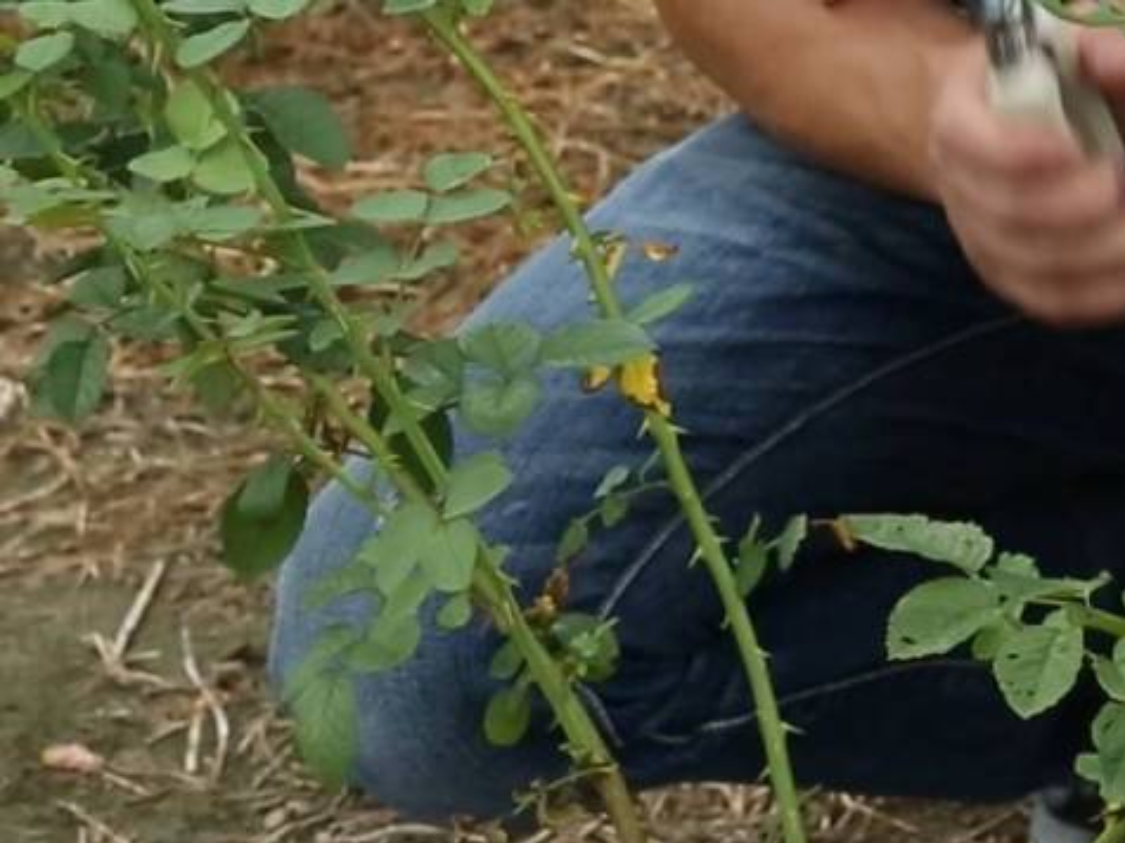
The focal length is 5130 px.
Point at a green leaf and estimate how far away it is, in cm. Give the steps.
Pixel: (924, 538)
Opposite edges: (844, 522), (993, 552)
Size in the image = √((993 − 844)² + (552 − 522)²) = 152 px
Actual size ≈ 5.2 cm
Distance = focal length × actual size ÷ size in the image = 5130 × 5.2 ÷ 152 = 175.5 cm
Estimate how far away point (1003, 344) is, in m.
2.280
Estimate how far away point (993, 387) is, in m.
2.295
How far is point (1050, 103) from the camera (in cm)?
185.2
